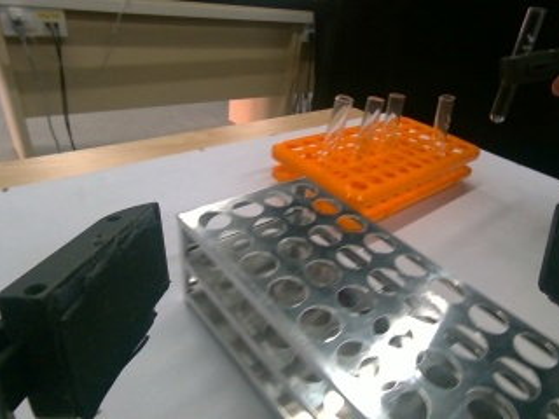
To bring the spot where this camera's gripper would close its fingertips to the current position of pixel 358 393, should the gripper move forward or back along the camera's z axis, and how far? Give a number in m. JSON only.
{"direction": "forward", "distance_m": 0.030}

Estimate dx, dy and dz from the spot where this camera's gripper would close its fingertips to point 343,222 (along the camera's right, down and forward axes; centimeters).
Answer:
(2.2, 0.7, 13.6)

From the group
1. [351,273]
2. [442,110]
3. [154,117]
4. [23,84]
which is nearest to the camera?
[351,273]

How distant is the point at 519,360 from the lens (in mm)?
158

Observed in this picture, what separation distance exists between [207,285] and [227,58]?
1.659 metres

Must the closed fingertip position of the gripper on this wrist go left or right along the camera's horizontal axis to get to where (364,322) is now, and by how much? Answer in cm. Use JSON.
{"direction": "right", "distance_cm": 1.9}

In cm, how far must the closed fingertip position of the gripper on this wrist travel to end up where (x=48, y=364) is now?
7.7

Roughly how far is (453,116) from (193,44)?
106.8cm

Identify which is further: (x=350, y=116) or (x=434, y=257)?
(x=350, y=116)

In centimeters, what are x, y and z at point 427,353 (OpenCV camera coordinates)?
(6.4, 6.2, 15.8)

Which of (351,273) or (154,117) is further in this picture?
(154,117)

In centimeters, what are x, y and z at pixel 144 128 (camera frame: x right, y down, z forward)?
(-76.6, -46.4, 223.6)

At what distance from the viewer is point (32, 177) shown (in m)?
0.423

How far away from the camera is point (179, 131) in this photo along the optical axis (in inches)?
87.97

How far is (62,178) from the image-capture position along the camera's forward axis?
1.294 ft

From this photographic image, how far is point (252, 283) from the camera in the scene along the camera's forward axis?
7.32 inches

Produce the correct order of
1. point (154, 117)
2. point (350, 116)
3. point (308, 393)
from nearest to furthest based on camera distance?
1. point (308, 393)
2. point (350, 116)
3. point (154, 117)

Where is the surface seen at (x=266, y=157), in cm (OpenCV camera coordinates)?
(-1.5, -6.5, 48.0)

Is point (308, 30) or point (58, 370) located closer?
point (58, 370)

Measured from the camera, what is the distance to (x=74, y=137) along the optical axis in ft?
6.741

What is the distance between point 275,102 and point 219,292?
1.903 m

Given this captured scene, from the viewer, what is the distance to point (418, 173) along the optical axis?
37.4 centimetres

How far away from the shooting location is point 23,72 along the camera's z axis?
51.60 inches

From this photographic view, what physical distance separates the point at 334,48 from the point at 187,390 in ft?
4.907

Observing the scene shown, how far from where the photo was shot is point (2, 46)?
4.121 feet

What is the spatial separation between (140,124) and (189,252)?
223.2 cm

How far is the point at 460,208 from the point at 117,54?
1.431m
